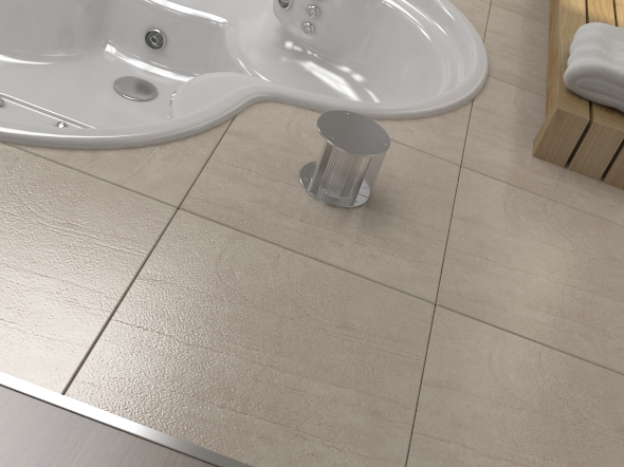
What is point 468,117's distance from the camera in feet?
7.50

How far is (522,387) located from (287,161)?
26.2 inches

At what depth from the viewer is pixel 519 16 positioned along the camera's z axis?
114 inches

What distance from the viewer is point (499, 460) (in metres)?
1.45

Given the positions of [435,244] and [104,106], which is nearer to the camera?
[435,244]

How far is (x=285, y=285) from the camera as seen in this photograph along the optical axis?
1625 mm

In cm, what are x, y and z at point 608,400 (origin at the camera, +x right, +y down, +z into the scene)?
(52, 29, 163)

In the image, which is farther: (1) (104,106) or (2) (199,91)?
(1) (104,106)

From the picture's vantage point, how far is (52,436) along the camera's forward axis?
1260 mm

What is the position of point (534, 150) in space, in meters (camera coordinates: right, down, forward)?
(0.53, -0.20, 2.22)

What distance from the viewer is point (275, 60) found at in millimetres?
3048

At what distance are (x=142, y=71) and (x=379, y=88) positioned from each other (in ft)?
2.84

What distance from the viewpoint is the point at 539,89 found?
8.29ft

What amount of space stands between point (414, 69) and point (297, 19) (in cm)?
41

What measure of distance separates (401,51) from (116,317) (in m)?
1.64

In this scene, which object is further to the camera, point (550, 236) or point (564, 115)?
point (564, 115)

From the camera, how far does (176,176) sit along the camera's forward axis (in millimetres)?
1776

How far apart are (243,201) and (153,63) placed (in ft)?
5.37

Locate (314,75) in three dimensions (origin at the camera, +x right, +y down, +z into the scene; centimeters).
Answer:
(1, -51, 301)

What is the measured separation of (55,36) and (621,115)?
1.86 metres

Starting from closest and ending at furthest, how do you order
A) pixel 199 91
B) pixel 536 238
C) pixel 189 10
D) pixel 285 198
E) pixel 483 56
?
1. pixel 285 198
2. pixel 536 238
3. pixel 199 91
4. pixel 483 56
5. pixel 189 10

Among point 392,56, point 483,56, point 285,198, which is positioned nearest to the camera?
point 285,198

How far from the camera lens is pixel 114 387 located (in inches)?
53.3
